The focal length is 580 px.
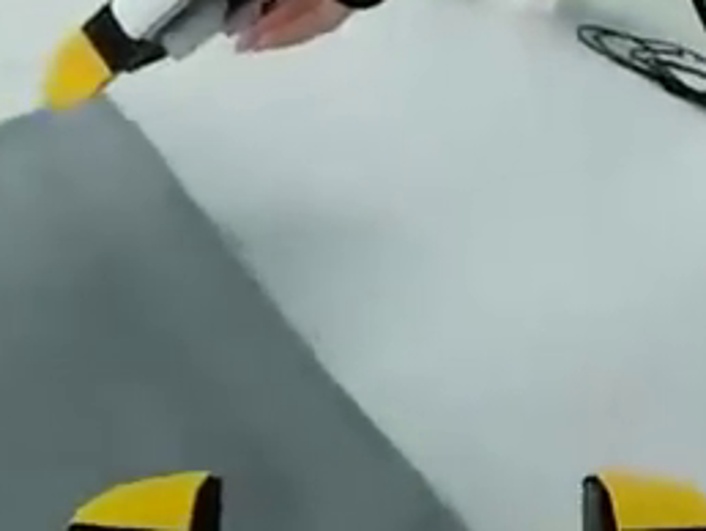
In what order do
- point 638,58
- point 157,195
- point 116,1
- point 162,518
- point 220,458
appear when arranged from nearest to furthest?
point 162,518
point 220,458
point 116,1
point 157,195
point 638,58

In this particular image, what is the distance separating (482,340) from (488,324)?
0.011 metres

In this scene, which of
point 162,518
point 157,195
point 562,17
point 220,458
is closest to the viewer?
point 162,518

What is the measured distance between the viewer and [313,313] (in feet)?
0.833

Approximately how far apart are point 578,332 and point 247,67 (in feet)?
1.066

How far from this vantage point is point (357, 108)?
0.412m

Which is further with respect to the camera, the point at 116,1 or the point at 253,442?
the point at 116,1

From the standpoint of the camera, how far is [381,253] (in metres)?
0.291

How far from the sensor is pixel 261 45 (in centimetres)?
26.3

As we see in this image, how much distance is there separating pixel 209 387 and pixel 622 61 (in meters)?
0.622

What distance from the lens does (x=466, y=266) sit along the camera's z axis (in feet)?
0.962

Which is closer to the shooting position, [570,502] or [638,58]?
[570,502]

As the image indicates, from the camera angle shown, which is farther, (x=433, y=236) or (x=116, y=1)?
(x=433, y=236)

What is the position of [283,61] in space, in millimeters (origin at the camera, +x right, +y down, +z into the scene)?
(-61, -167, 460)

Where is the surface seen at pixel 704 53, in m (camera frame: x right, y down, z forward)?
(0.571, -0.344, 0.778)

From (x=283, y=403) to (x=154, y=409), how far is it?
4.9 centimetres

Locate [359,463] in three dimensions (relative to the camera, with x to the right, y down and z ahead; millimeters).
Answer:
(1, 71, 199)

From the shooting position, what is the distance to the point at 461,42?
56.6cm

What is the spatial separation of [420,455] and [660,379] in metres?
0.129

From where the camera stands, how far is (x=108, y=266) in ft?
0.826

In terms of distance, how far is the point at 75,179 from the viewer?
0.299m

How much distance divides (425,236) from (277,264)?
0.083 metres

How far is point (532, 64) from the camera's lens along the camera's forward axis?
0.552 metres
